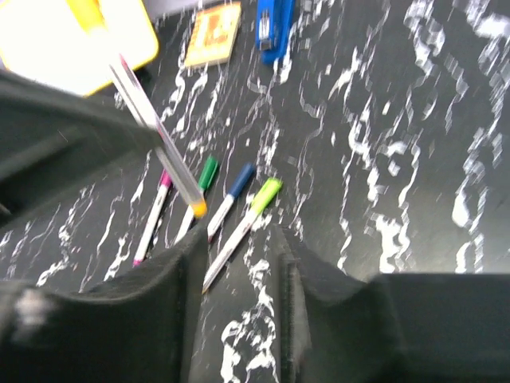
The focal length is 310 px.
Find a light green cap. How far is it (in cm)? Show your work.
Position in the image: (272, 187)
Edge pixels: (254, 211), (277, 179)
Size in pixels = sqrt((277 - 254)^2 + (211 - 179)^2) = 39 px
Real size: about 4.0 cm
Depth = focal length * real size / size in pixels = 310 * 4.0 / 39 = 31.8 cm
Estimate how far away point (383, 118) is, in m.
0.311
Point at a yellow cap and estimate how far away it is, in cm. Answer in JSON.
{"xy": [88, 13], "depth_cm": 12.5}
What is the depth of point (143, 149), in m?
0.149
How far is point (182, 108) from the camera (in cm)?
45.2
